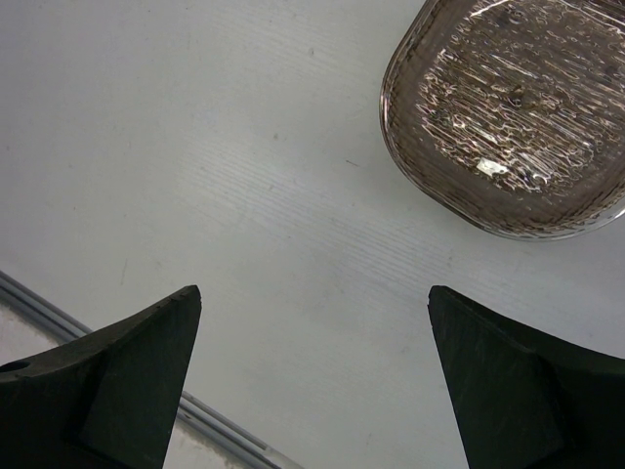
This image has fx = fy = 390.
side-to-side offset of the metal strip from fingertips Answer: Probably 6.0 cm to the left.
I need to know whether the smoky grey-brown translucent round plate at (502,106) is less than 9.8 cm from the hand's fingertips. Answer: no
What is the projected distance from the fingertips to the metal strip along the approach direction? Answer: The metal strip: 0.9 cm.
